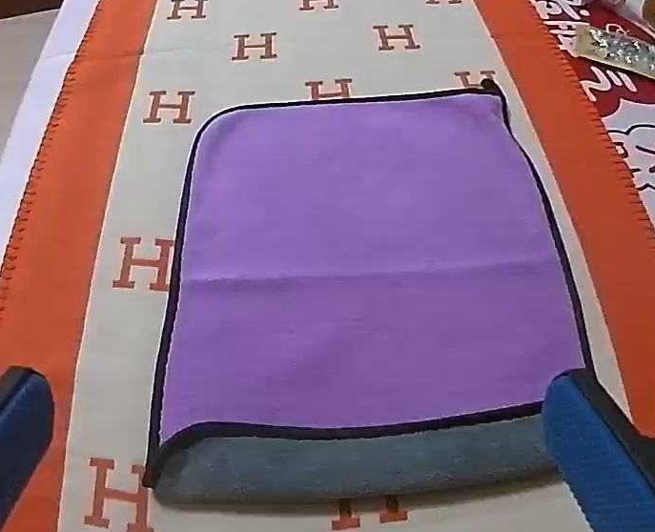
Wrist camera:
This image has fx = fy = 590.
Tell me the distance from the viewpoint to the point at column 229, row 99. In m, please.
0.523 m
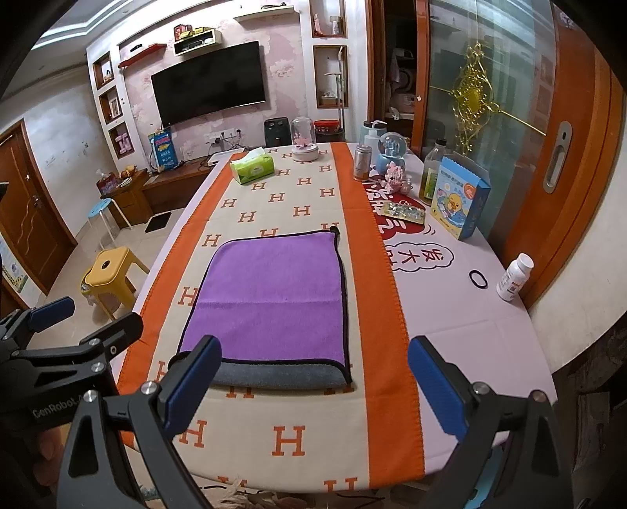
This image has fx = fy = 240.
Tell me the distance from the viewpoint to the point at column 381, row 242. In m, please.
0.521 m
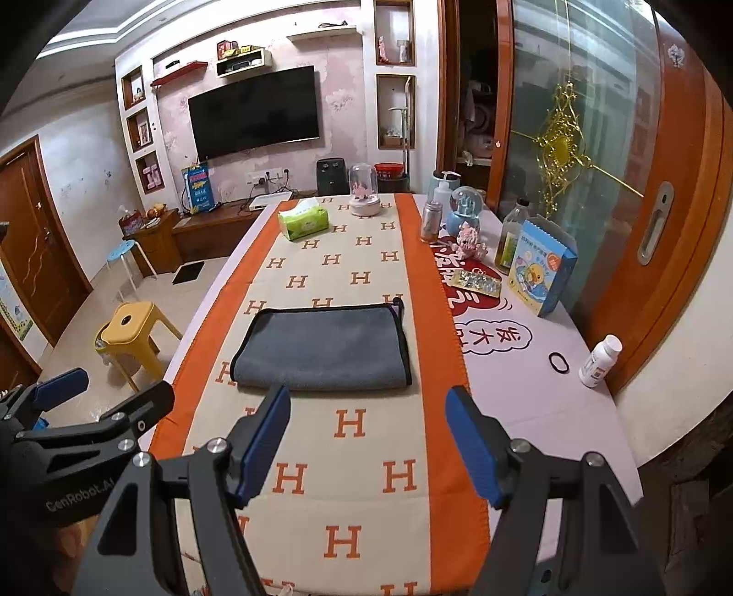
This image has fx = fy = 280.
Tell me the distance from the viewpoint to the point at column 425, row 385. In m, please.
0.432 m
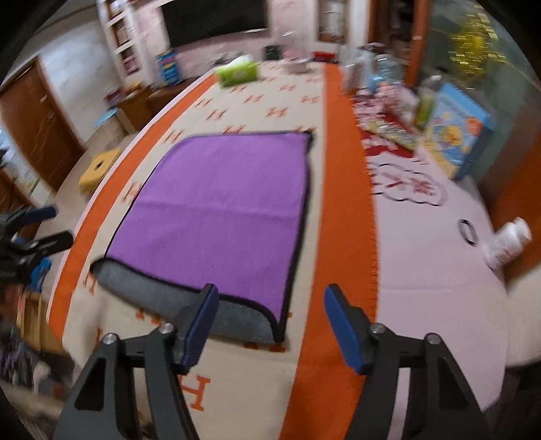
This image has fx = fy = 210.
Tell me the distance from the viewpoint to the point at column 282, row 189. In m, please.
0.290 m
